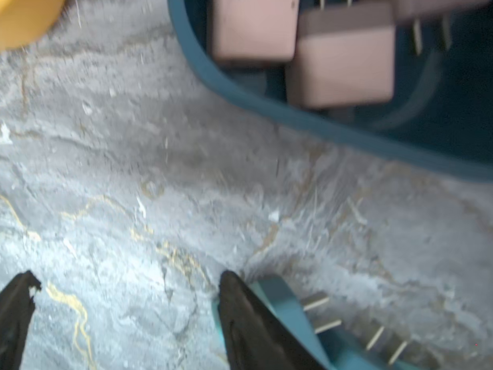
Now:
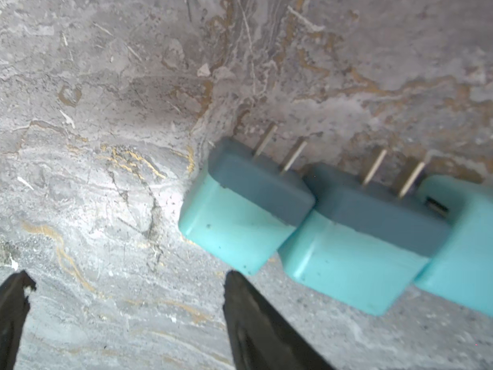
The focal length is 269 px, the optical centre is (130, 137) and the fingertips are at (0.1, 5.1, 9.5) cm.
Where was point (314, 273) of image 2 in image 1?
out of view
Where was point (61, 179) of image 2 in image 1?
[111, 257]
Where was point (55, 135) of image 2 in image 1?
[123, 216]
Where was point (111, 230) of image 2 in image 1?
[144, 322]
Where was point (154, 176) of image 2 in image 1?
[204, 286]
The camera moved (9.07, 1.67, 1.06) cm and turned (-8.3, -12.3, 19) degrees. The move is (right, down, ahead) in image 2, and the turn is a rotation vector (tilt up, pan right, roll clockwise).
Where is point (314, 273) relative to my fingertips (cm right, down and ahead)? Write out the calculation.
In image 1: out of view, so can't triangulate
Depth by eye ≈ 11.4 cm
Right of the camera ≈ 7.9 cm
Down from the camera ≈ 5.4 cm
From the fingertips = (right, down, depth) - fingertips = (7.9, 5.4, 11.4) - (0.1, 5.1, 9.5) = (7.8, 0.3, 1.9) cm
Between the fingers? no
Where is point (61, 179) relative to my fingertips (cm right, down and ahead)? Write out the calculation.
In image 1: (111, 257)
Lens distortion: small
With the camera's turn undone = (111, 257) rotated by (8.3, 12.3, -19) degrees = (200, 206)
Shift in x = 200 - 61 = 139 px
Pixels from centre = 200 - 130 = 70 px
Depth = (focal length · move right - pixels from centre · move ahead) / shift = (269 · 9.07 - 70 · 1.06) / 139 = (2439.83 - 74.2) / 139 = 2365.63 / 139 = 17.0 cm
Right of the camera ≈ -4.4 cm
Down from the camera ≈ 2.5 cm
From the fingertips = (right, down, depth) - fingertips = (-4.4, 2.5, 17.0) - (0.1, 5.1, 9.5) = (-4.5, -2.6, 7.5) cm
Between the fingers? no
